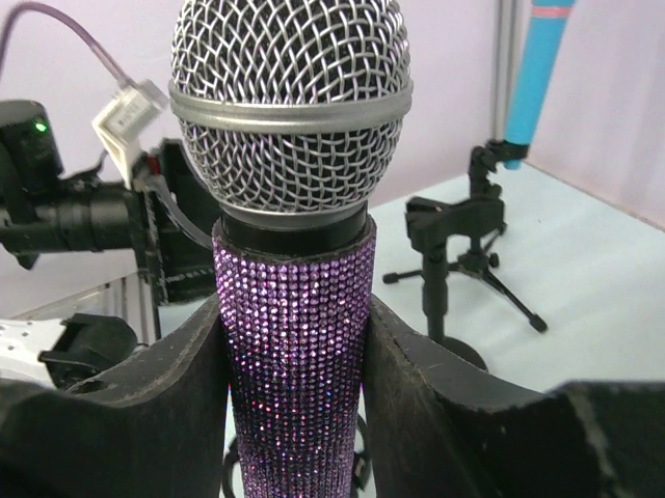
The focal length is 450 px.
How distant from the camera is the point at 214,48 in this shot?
0.074m

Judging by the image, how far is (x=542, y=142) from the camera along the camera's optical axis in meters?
0.835

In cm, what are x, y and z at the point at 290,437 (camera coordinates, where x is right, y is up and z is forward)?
(-1.2, -5.1, 11.9)

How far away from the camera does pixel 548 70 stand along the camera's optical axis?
0.484 m

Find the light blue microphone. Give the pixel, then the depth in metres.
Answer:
[535, 73], 0.486 metres

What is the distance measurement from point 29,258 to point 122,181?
0.348 ft

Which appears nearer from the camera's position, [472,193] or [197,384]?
[197,384]

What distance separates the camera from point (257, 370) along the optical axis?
10.9cm

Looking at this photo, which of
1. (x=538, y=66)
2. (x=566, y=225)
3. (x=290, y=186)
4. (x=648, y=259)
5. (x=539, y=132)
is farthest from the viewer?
(x=539, y=132)

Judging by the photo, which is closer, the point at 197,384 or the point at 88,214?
the point at 197,384

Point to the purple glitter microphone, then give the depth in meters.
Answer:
[294,311], 0.099 meters

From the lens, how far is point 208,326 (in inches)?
4.20

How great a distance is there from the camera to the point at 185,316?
66.2 cm

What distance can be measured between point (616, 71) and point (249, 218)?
0.748m

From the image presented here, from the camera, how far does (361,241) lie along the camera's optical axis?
101 millimetres

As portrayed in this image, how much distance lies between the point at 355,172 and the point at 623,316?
1.901ft

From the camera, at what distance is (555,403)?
1.66 inches

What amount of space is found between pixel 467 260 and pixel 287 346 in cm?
54.2

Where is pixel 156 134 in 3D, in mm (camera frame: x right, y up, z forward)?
(-272, 177, 668)
